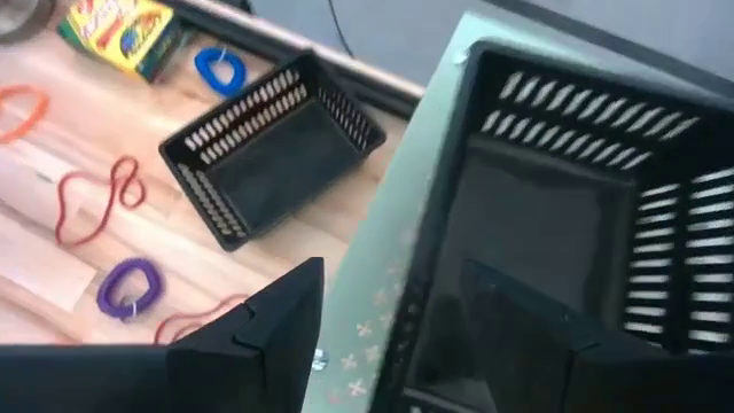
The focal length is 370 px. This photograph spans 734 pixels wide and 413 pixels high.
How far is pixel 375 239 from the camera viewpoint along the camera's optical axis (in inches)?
7.03

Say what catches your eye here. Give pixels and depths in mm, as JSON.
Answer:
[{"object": "black basket", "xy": [551, 230], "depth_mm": 178}]

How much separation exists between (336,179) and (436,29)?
1.065 metres

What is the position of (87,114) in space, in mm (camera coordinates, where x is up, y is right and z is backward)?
(95, -278, -370)

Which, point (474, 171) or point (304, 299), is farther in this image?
point (474, 171)

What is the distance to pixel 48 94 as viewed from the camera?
1.237 ft

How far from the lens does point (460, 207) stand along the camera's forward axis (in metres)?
0.181

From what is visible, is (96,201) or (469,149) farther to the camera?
(96,201)

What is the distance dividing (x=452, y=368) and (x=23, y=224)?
404 millimetres

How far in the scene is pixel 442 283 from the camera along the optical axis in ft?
0.567

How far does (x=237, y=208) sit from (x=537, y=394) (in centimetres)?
31.3

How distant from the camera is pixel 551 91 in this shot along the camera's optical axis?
151 millimetres

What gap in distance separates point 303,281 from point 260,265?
0.256 m

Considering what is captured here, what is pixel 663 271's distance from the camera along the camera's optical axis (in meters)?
0.158

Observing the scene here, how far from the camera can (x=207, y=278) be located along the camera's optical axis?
12.88 inches

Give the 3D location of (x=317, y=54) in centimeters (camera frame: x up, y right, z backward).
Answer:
(13.3, -4.0, -31.9)

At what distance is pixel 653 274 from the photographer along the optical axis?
16.3cm

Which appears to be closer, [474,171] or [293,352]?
[293,352]
